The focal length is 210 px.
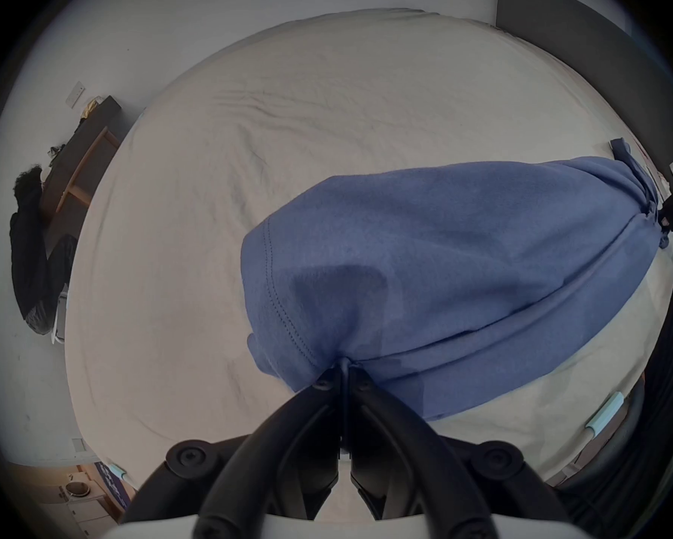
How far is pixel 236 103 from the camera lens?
0.231 metres

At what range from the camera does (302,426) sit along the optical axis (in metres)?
0.061

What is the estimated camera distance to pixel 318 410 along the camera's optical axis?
0.070 meters

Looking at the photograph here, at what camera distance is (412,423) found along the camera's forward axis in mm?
58

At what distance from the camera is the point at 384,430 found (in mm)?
58

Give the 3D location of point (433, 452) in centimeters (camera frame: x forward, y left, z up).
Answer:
(4.4, -2.8, -5.5)

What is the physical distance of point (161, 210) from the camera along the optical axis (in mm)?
206

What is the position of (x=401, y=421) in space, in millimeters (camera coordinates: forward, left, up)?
(59, -22, -52)

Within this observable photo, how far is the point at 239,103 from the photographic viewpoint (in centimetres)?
22.9

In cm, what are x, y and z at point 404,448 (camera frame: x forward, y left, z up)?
(4.8, -2.1, -5.5)

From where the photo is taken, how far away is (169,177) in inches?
8.68

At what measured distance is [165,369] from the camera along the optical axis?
15.3 cm
